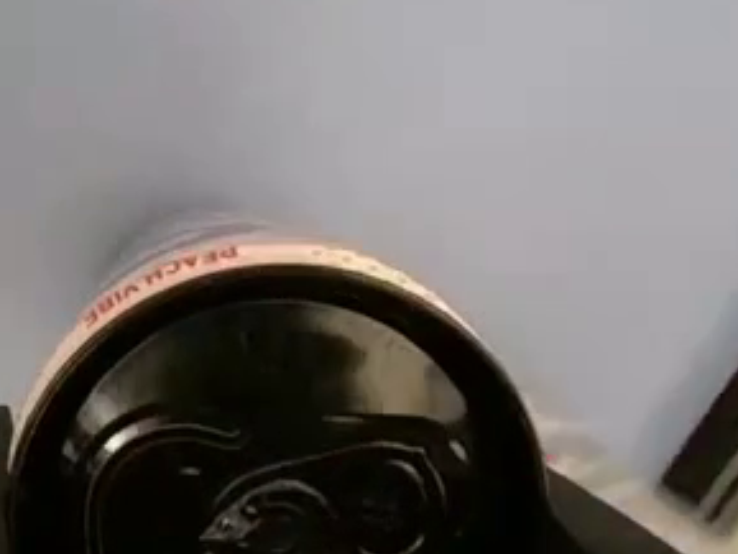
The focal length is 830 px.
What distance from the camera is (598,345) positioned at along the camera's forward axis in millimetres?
324

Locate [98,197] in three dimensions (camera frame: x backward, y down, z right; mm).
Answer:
(-226, -23, -76)

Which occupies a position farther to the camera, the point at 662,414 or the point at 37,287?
the point at 662,414

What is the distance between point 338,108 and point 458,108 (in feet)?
0.128

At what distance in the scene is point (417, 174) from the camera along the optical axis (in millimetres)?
266

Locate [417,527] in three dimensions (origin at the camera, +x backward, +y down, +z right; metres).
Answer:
(-0.090, 0.027, 0.005)

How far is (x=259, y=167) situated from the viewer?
0.243 metres

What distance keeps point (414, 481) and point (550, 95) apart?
206 millimetres

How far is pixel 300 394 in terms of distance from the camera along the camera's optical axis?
0.087 meters

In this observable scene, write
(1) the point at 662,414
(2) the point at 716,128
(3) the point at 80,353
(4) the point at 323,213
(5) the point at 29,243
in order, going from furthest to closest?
1. (1) the point at 662,414
2. (2) the point at 716,128
3. (4) the point at 323,213
4. (5) the point at 29,243
5. (3) the point at 80,353

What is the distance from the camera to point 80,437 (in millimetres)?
82

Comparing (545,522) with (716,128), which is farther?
(716,128)

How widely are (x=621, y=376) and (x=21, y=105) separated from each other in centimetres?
23.9

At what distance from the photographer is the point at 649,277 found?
321 mm

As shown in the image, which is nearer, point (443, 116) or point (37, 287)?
point (37, 287)

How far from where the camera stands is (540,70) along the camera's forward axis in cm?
27.0

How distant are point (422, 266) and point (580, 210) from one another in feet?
0.191

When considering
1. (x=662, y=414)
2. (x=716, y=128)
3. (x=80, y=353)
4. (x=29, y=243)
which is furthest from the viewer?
(x=662, y=414)

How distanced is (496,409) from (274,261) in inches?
1.14

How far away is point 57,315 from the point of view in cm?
23.3

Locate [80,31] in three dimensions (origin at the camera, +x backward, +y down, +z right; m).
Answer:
(-0.209, -0.064, -0.074)

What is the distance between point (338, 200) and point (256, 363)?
0.175 meters

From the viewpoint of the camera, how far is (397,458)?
9.0cm
